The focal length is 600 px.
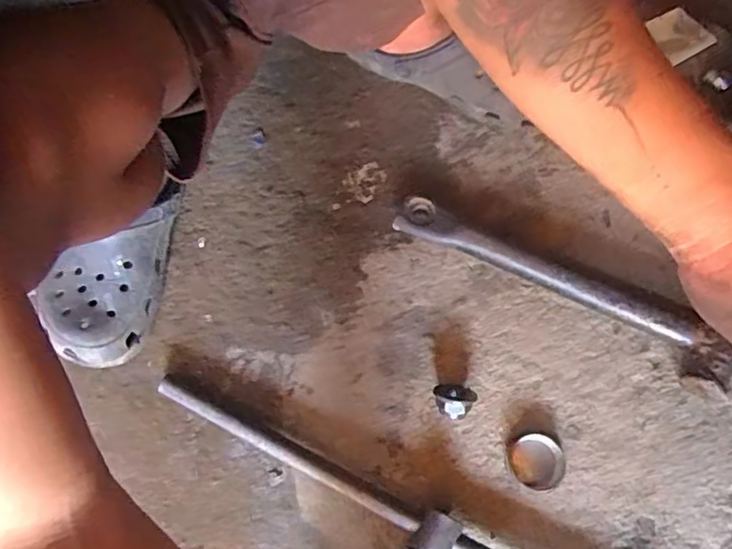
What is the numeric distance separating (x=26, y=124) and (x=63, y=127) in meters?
0.020

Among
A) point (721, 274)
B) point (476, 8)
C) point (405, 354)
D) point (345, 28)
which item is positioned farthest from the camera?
point (405, 354)

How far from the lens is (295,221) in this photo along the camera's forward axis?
65.0 centimetres

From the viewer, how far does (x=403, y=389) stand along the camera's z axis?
1.913 feet

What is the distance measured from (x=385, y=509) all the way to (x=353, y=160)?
1.184 feet

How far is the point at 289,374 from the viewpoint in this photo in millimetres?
591

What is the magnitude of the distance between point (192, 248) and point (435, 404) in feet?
0.981

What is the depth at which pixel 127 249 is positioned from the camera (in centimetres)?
56.7

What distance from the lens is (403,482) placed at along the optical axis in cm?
55.7

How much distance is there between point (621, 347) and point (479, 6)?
39.1 cm

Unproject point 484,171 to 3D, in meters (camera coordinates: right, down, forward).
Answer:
(0.129, -0.111, 0.654)

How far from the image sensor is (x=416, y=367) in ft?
1.934

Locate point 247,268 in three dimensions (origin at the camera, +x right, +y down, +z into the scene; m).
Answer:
(-0.124, -0.006, 0.633)

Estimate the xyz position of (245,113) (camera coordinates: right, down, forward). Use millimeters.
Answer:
(-136, -181, 681)

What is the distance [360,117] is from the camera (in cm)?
68.0

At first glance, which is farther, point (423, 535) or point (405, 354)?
point (405, 354)

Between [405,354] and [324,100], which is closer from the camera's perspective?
[405,354]

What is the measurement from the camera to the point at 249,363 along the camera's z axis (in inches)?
23.51

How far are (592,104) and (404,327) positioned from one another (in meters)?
0.341

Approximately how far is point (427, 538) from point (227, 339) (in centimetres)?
26.4

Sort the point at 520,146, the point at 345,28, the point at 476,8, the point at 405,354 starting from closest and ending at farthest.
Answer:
the point at 476,8 < the point at 345,28 < the point at 405,354 < the point at 520,146

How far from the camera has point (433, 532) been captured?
1.674ft
